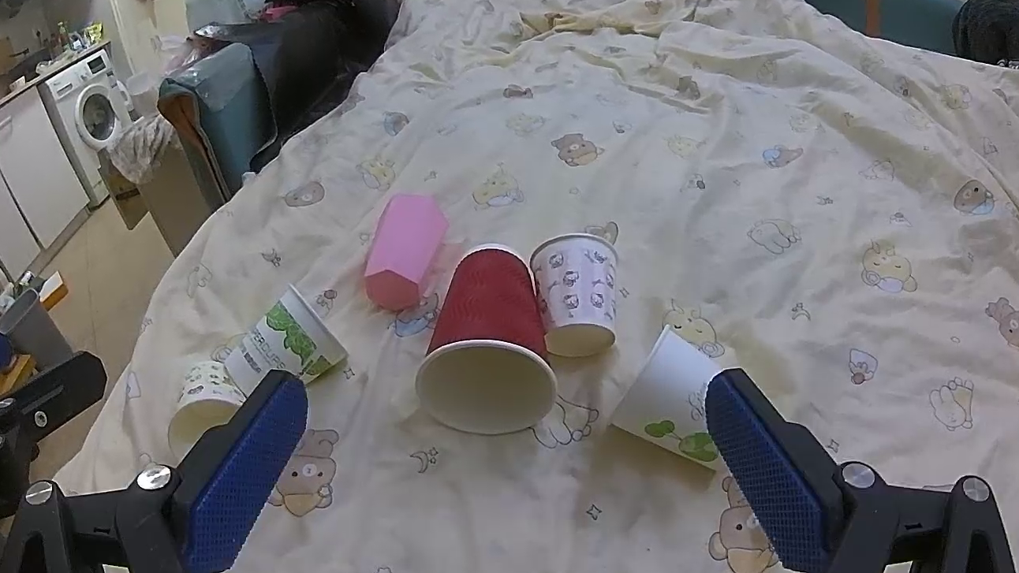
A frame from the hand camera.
After a 90-degree clockwise rotation of the image, is the small printed cup seen at (575, 269) positioned below or above the pink-print cup seen at (408, 229)?
[1] below
[2] above
-> [1]
Which way does the small printed cup seen at (575, 269) slide in the picture if it's pulled away from the pink-print cup seen at (408, 229), left or right?
[1] right
[2] left
-> [1]
For the red cup seen at (483, 379) and the pink-print cup seen at (408, 229) to be equally far from the camera by moving only the pink-print cup seen at (408, 229), should the pink-print cup seen at (408, 229) go away from the camera or toward the camera?
[1] toward the camera
[2] away from the camera
-> [1]
Which of the red cup seen at (483, 379) or the small printed cup seen at (575, 269) would a wiper moving upward from the image's bottom border reach sooner?
[1] the small printed cup
[2] the red cup
-> [2]
Suppose a haze effect is added that grows stronger toward the top of the picture; which of the pink-print cup seen at (408, 229) or the red cup seen at (483, 379) looks hazier?
[1] the red cup
[2] the pink-print cup
-> [2]
